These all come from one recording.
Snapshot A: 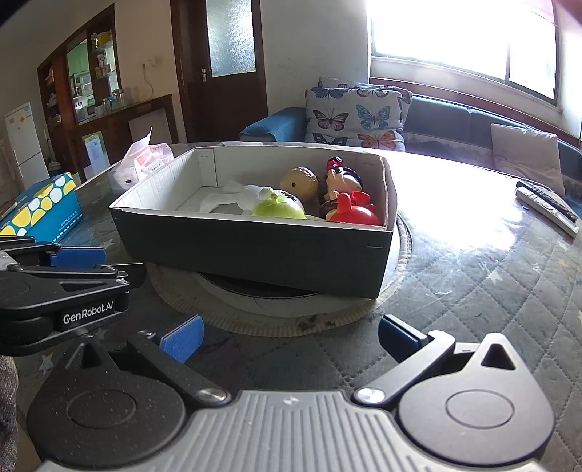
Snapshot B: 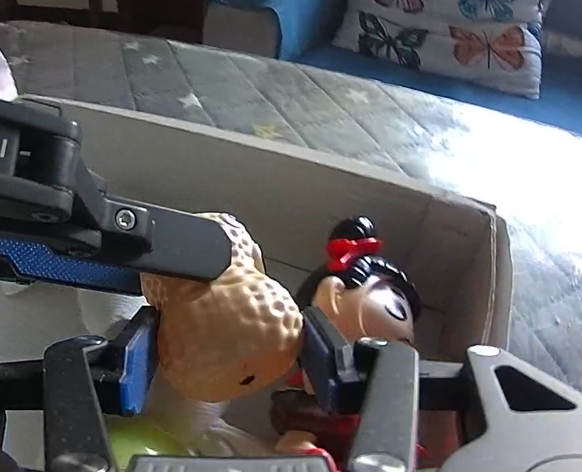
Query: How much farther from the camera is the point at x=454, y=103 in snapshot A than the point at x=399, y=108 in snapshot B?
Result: 104.1 cm.
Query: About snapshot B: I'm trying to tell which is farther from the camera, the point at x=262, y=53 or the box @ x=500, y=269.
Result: The point at x=262, y=53.
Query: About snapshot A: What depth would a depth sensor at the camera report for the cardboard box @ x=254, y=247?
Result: 21.8 cm.
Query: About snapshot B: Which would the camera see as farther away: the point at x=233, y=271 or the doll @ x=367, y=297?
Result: The doll @ x=367, y=297.
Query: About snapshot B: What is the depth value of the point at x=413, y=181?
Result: 22.9 cm.
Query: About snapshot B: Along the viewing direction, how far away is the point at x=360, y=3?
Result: 138.6 cm.
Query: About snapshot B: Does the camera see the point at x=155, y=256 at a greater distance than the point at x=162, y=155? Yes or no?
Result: No.
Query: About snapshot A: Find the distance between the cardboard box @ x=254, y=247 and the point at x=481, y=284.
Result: 22.9 cm.
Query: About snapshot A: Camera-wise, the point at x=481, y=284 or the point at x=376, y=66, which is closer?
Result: The point at x=481, y=284.
